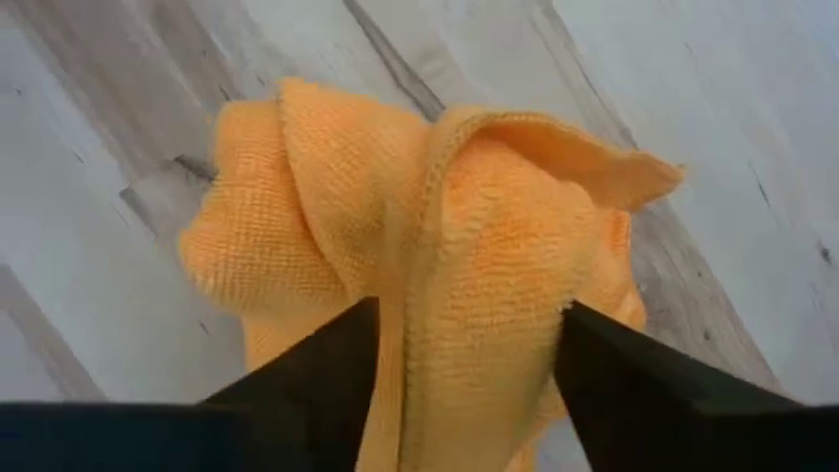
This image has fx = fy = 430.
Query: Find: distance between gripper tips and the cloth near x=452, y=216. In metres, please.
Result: 0.028 metres in a straight line.
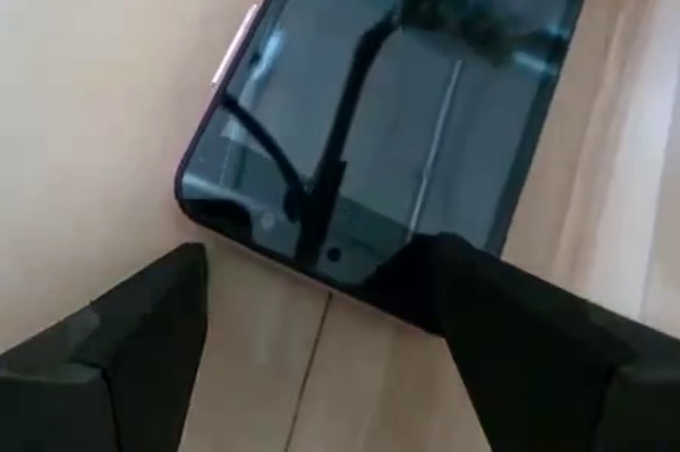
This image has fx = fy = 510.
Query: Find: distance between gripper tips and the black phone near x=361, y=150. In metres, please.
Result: 0.025 metres in a straight line.
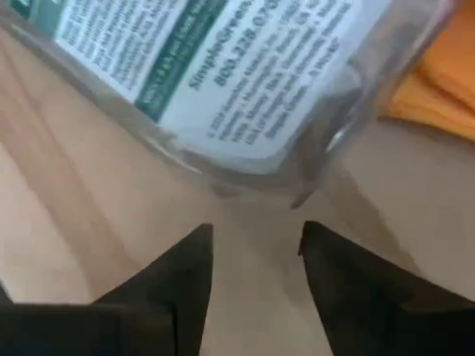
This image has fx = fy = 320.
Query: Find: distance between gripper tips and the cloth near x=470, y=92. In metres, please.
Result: 0.086 metres in a straight line.
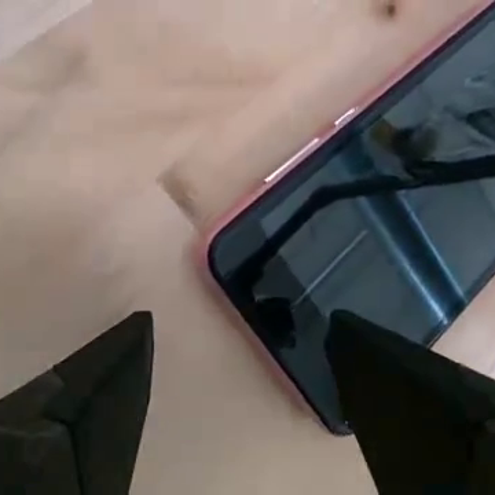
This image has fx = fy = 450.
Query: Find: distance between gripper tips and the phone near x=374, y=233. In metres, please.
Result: 0.053 metres in a straight line.
